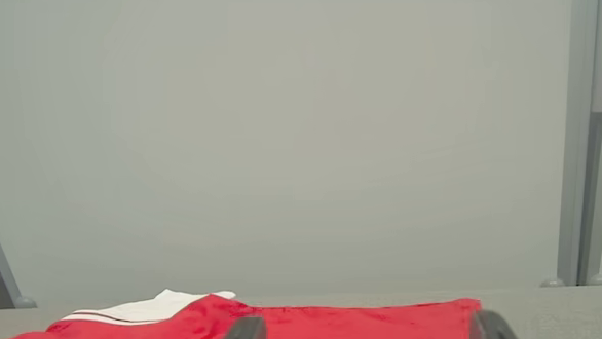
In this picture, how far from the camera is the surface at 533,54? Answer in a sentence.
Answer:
The camera is 67.3 cm from the surface at 533,54.
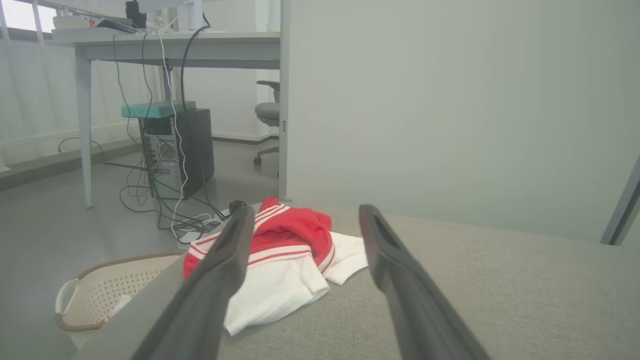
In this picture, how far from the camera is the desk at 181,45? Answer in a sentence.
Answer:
The camera is 89.1 cm from the desk at 181,45.
